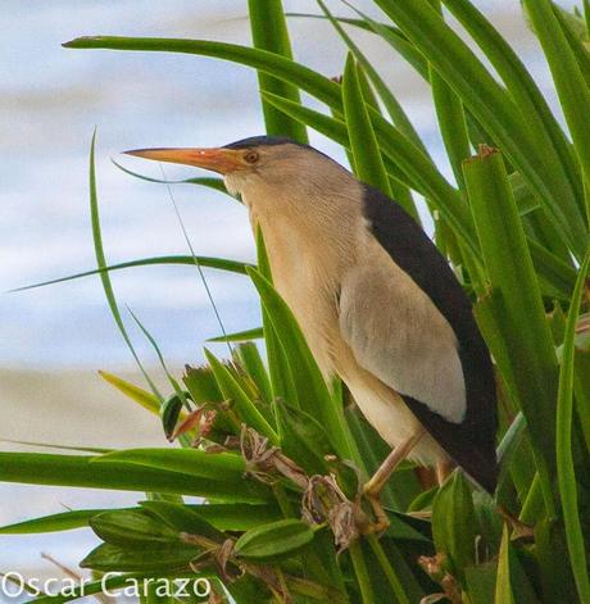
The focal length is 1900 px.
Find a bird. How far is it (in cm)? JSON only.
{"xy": [368, 305], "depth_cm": 87.6}
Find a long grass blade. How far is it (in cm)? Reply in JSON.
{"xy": [517, 303], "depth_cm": 81.4}
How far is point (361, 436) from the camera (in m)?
0.940
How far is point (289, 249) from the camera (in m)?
0.914
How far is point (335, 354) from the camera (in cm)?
90.0
